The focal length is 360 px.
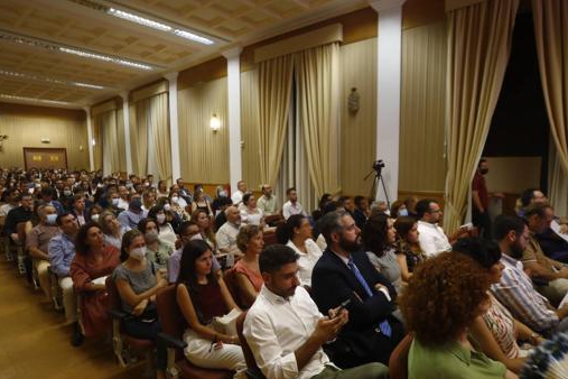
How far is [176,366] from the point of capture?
2.39 meters

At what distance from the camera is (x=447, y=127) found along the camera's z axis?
5624 mm

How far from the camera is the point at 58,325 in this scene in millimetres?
3763

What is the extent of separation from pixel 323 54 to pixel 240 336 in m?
6.47

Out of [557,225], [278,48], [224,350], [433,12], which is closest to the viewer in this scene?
[224,350]

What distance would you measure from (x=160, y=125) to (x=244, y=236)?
993 cm

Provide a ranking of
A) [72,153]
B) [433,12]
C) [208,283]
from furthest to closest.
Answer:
1. [72,153]
2. [433,12]
3. [208,283]

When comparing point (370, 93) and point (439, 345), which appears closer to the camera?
point (439, 345)

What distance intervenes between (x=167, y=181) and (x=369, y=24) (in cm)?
780

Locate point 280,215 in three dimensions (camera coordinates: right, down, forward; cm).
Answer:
(-5, 48, 633)

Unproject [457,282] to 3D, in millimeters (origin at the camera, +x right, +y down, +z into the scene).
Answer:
(623, 332, 1238)

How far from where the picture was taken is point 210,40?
336 inches

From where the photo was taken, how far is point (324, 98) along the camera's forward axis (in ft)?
23.5

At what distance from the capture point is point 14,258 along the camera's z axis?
611cm

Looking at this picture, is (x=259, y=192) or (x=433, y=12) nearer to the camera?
(x=433, y=12)

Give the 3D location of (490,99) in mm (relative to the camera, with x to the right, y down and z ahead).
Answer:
(3045, -1321, 5248)

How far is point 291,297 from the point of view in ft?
6.32

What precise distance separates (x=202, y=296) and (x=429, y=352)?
166 cm

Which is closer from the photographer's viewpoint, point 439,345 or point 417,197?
point 439,345

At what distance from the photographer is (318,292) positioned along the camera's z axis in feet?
7.02

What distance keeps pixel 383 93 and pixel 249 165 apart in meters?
3.84

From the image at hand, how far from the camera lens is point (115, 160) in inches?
585

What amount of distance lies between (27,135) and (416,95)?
62.1 feet
